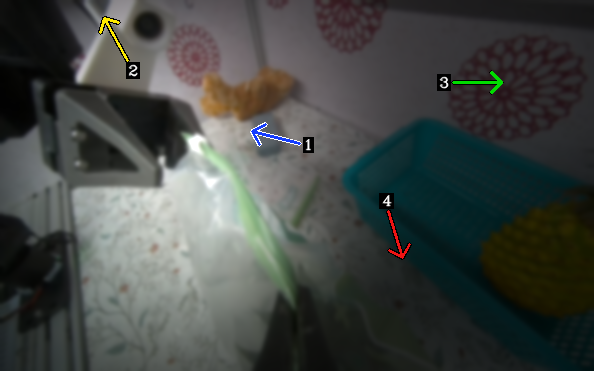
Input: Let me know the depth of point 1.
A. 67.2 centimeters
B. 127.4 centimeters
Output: A
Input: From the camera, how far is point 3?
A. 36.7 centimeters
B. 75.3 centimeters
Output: A
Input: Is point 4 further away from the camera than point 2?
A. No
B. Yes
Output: B
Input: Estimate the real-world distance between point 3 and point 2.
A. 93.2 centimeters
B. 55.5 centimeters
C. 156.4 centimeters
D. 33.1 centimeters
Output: B
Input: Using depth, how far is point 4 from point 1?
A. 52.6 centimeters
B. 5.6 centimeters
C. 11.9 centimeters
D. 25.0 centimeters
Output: A
